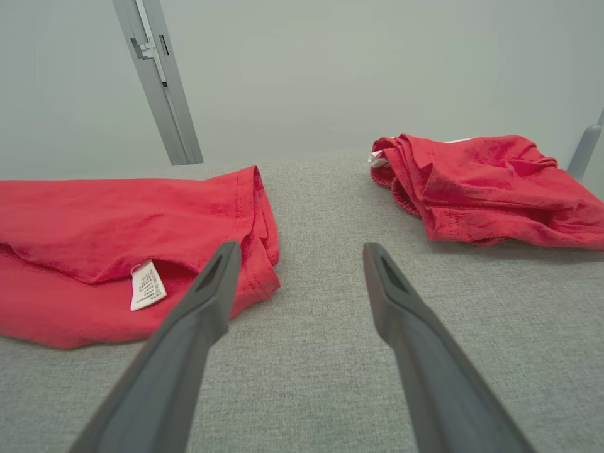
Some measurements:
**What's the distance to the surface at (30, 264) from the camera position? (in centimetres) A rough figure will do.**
23 cm

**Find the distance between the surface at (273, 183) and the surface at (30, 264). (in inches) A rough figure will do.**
9 in

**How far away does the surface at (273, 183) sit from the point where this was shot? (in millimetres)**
340 mm

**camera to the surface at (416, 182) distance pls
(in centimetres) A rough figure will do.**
24 cm

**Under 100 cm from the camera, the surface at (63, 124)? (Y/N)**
Y

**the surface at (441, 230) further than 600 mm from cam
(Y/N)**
N

